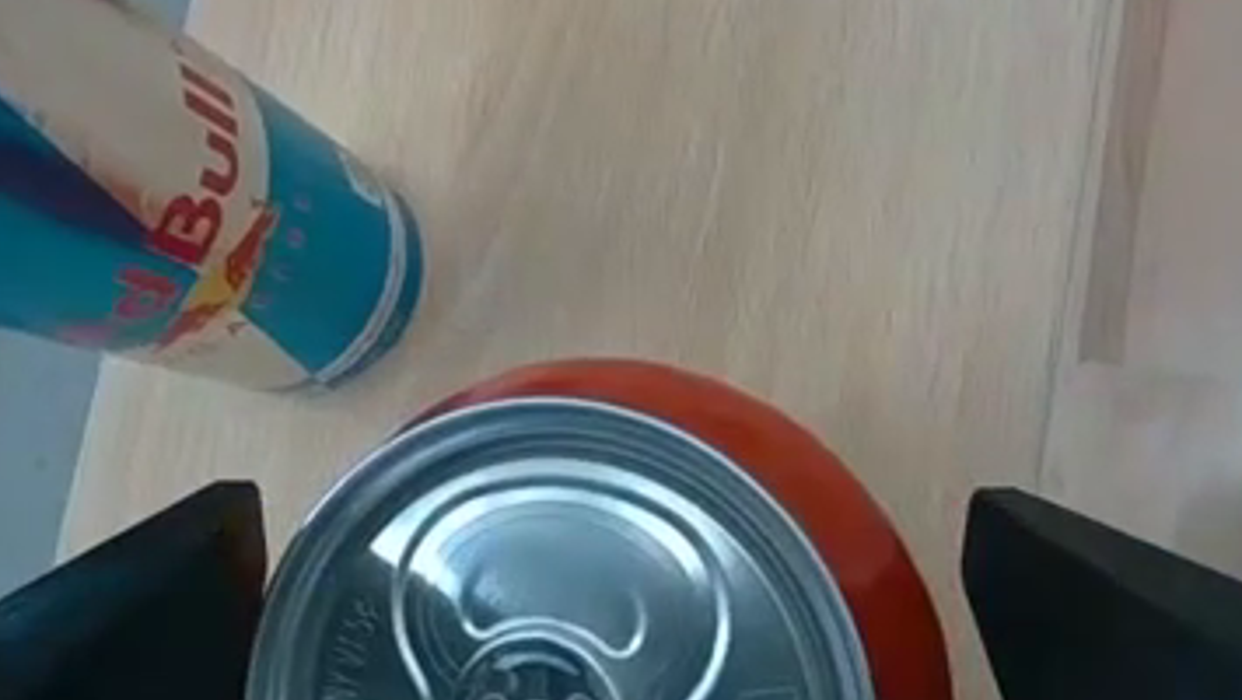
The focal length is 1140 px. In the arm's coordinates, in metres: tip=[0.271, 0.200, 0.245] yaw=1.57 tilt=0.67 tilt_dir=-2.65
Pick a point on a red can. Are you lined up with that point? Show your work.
Red can: at (593, 677)
Going straight down, the gripper lands at: (618, 533)
Error right in the picture ≈ 0.004 m
Error up in the picture ≈ -0.012 m
Picture right, in the arm's axes = (cos(yaw), sin(yaw)) = (cos(1.57), sin(1.57)) = (0.001, 1.000)
Picture up, in the arm's axes = (-sin(yaw), cos(yaw)) = (-1.000, 0.001)
Move = error right × picture right + error up × picture up = 0.004 × (0.001, 1.000) + (-0.012) × (-1.000, 0.001) = (0.012, 0.004) m
New position = tip + move = (0.271, 0.200) + (0.012, 0.004) = (0.283, 0.204) m
Length of the move = √(0.012² + 0.004²) = 0.013 m
Lined up (within 0.02 m)? 0.013 < 0.02, so yes
